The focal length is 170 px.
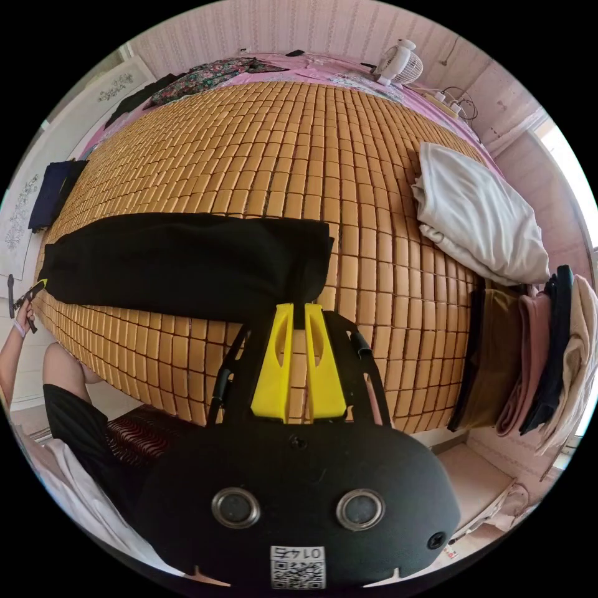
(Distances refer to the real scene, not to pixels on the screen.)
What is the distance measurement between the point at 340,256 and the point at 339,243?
0.055 ft

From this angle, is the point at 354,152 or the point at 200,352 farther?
the point at 354,152

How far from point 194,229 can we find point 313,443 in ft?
0.783

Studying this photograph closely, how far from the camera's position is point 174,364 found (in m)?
0.178

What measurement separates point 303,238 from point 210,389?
209 mm

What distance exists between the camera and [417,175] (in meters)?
0.218

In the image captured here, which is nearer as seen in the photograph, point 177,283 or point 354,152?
point 177,283

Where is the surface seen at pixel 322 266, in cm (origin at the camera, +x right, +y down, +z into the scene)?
(2.5, -4.2, 19.0)

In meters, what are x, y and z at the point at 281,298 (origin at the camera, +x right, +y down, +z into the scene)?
(-0.019, -0.007, 0.190)

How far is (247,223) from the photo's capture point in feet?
0.616

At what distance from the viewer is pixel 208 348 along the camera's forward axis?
0.181 meters

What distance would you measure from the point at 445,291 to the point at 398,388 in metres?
0.152

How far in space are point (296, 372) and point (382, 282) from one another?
0.145 meters

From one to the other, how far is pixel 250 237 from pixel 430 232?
23.3 centimetres

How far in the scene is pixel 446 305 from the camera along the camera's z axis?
0.197 metres

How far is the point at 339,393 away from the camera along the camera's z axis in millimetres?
63

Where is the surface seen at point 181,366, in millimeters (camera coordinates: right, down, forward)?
(-145, 76, 178)

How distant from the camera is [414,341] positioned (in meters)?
0.192

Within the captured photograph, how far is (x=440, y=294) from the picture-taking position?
19.8 centimetres

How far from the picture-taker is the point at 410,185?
0.699 ft
